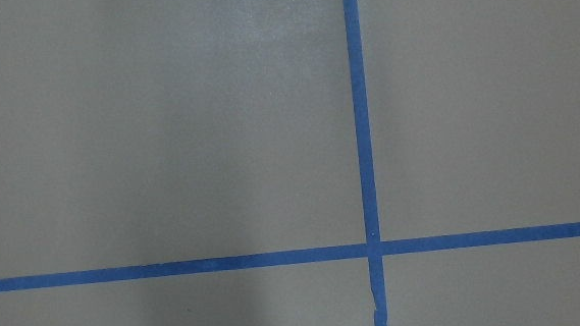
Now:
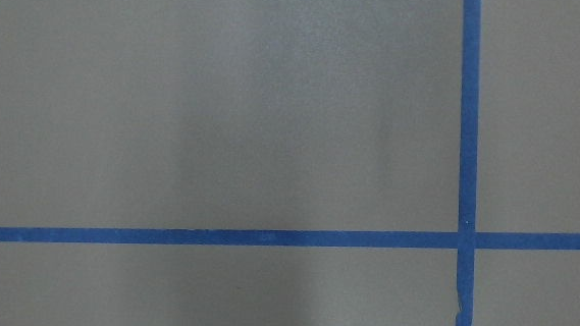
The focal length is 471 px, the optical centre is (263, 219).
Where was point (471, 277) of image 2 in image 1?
[382, 279]
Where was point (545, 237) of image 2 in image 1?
[437, 240]
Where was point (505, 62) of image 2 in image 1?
[387, 100]
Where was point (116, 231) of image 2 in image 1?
[79, 274]
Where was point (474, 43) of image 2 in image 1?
[361, 87]
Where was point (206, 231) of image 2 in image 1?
[157, 265]
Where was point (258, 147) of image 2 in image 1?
[194, 189]
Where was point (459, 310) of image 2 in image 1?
[375, 308]
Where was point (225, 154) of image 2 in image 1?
[167, 198]
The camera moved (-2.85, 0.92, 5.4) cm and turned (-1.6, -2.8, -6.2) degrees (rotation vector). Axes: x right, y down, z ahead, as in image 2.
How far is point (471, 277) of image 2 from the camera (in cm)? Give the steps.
Same point in image 1: (382, 279)
Lens distortion: small
Corrected for the turn = (382, 279) rotated by (1.6, 2.8, 6.2) degrees = (400, 280)
Parallax in x = 400 − 471 = -71 px
Pixels from centre = 400 − 263 = 137 px
Depth = (focal length × move right − pixels from centre × move ahead) / parallax = (471 × (-2.85) − 137 × 5.4) / (-71) = (-1342.35 − 739.8) / (-71) = -2082.15 / (-71) = 29.3 cm
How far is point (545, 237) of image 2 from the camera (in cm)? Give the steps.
Same point in image 1: (437, 240)
Lens distortion: small
Corrected for the turn = (437, 240) rotated by (1.6, 2.8, 6.2) degrees = (461, 247)
Parallax in x = 461 − 545 = -84 px
Pixels from centre = 461 − 263 = 198 px
Depth = (focal length × move right − pixels from centre × move ahead) / parallax = (471 × (-2.85) − 198 × 5.4) / (-84) = (-1342.35 − 1069.2) / (-84) = -2411.55 / (-84) = 28.7 cm
